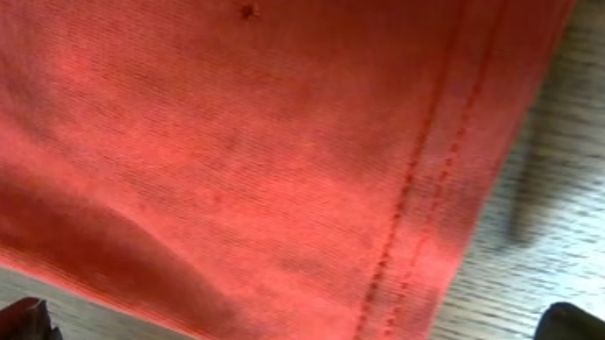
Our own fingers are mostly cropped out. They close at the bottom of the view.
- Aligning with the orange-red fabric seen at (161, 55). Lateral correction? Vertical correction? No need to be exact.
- The move is 0.03 m to the left and 0.04 m up.
